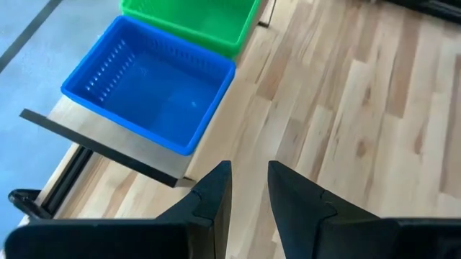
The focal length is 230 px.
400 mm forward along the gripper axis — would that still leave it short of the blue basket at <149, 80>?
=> No.
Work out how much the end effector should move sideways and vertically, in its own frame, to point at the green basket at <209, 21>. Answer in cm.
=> Move 4.7 cm left and 9.3 cm up.
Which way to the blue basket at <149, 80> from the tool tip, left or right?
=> For the blue basket at <149, 80>, it's left.
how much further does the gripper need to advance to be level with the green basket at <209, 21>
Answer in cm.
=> Approximately 30.1 cm.
